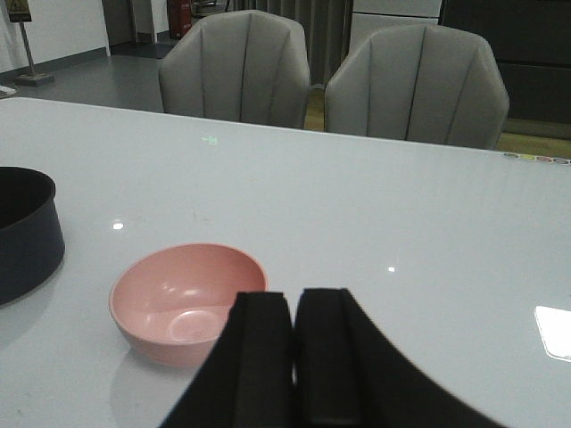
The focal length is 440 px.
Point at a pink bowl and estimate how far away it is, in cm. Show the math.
Position in the image: (171, 302)
Endpoints: (135, 349), (225, 245)
Apparent size = sqrt((225 - 135)^2 + (349 - 245)^2) = 138 px
Real size ≈ 13.2 cm
Depth = focal length * real size / apparent size = 440 * 13.2 / 138 = 42.1 cm
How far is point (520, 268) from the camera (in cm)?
52.0
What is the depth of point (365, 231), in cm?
58.2
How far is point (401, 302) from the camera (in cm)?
46.3
